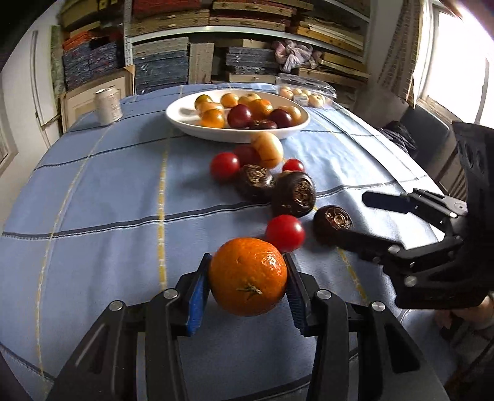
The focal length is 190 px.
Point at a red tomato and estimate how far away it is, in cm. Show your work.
Pixel: (285, 233)
Endpoints: (270, 220), (301, 245)
Span in pixels = √((301 − 270)² + (245 − 220)²) = 40 px
Physical span ≈ 3.2 cm
Depth = focal length × physical span ÷ span in pixels = 190 × 3.2 ÷ 40 = 15.2 cm
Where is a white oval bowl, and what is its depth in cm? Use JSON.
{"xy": [181, 113], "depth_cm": 30.6}
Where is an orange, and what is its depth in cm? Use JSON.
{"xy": [247, 270], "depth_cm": 8.8}
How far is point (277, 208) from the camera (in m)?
0.172
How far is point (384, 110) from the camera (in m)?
1.116
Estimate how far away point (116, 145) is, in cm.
25.9
